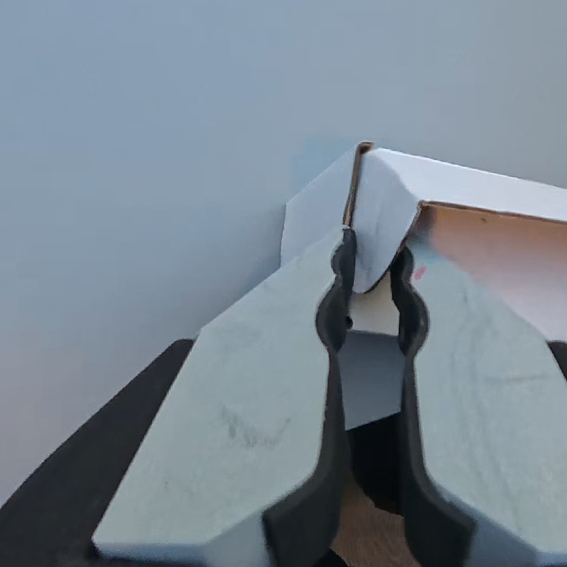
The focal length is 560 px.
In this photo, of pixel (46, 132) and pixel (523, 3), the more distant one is pixel (523, 3).
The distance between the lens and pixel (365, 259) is 13.6 centimetres.
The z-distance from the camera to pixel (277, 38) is 25.7 centimetres.
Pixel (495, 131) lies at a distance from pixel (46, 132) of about 21.0 centimetres.
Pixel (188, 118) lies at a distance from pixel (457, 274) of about 17.1 centimetres.
